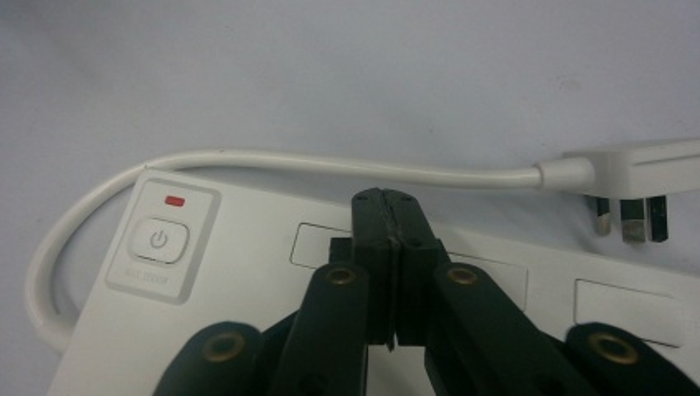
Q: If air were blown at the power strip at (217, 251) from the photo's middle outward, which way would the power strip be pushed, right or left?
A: left
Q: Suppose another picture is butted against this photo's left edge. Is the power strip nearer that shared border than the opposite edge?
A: yes
